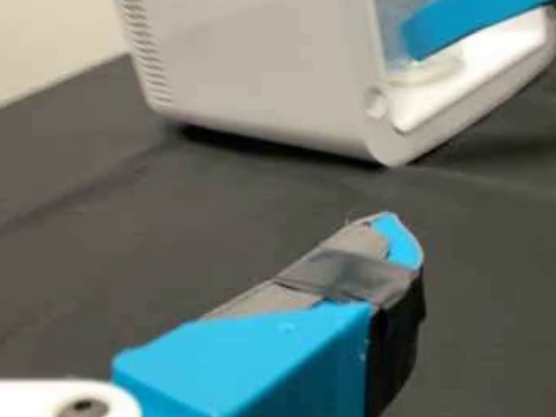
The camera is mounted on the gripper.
Operator: Estimate the distance between the camera and pixel (x=497, y=80).
Robot: 54.7 centimeters
Operator: For this photo, is pixel (x=8, y=239) or pixel (x=378, y=206) closer to the camera?
Robot: pixel (x=378, y=206)
Operator: depth of pixel (x=39, y=250)
Robot: 51.2 centimeters
Operator: Does pixel (x=61, y=40) appear closer to the camera than pixel (x=125, y=171) in this picture? Yes or no?
Robot: no
